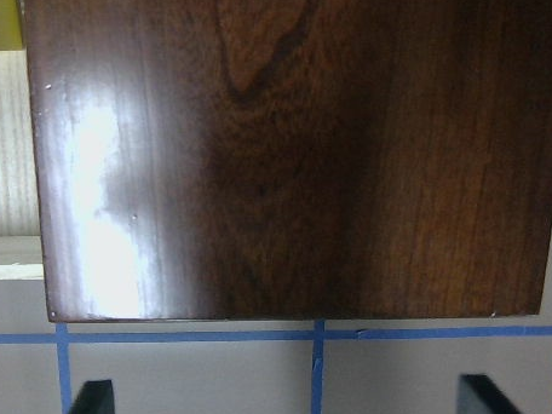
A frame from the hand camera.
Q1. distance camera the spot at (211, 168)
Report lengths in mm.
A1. 273 mm

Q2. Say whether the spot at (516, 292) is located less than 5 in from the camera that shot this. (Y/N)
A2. N

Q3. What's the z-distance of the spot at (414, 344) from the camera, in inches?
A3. 21.5 in

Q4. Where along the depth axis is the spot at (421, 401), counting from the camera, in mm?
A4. 565 mm

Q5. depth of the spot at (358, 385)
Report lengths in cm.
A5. 55.5 cm

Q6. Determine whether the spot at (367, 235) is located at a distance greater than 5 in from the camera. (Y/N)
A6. Y

